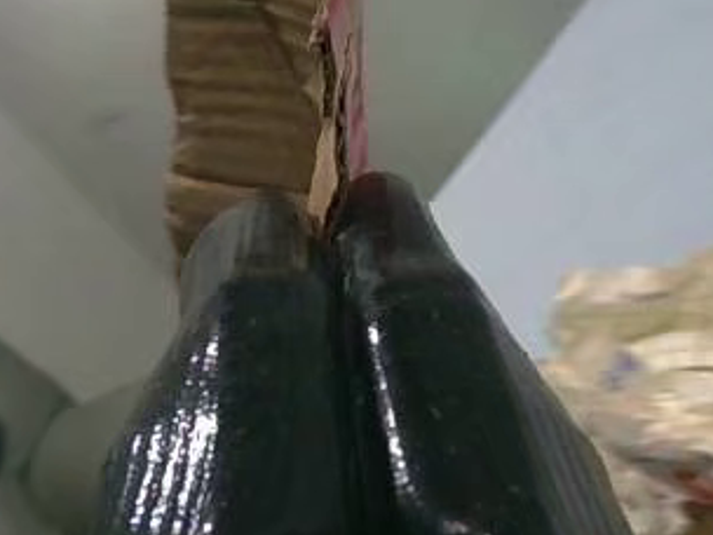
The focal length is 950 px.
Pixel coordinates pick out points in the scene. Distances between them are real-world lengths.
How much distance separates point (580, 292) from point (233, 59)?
232 millimetres

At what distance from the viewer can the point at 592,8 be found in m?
0.854

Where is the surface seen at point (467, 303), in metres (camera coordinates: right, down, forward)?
(0.008, 0.003, 0.072)

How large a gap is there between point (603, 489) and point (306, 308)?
0.079ft

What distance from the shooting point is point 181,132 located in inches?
5.18

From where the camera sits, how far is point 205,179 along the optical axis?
0.132 meters

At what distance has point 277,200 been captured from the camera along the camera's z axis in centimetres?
9.2

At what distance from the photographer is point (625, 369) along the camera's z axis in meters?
0.286

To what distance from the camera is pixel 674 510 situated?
10.33 inches

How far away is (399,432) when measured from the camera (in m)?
0.063

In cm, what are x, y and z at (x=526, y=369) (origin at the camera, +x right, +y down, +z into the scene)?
(1.2, 0.7, 7.1)

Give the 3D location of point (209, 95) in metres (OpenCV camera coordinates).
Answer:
(-0.020, -0.024, 0.128)

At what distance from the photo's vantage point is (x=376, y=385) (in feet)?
0.219

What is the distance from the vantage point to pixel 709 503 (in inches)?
10.10
